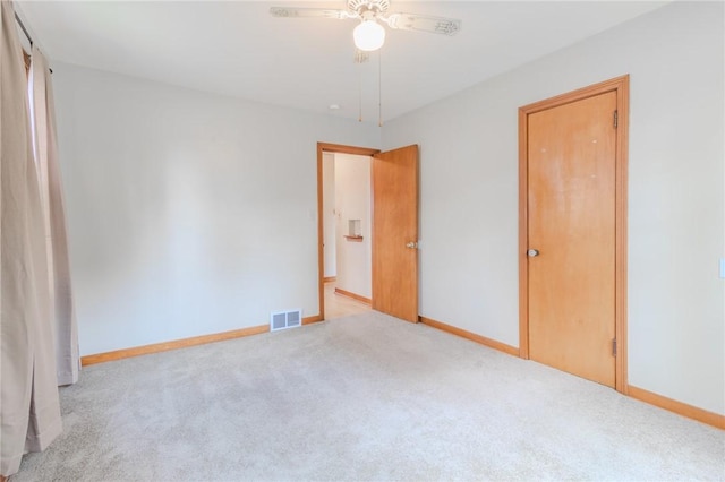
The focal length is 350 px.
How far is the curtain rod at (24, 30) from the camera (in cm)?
217.8
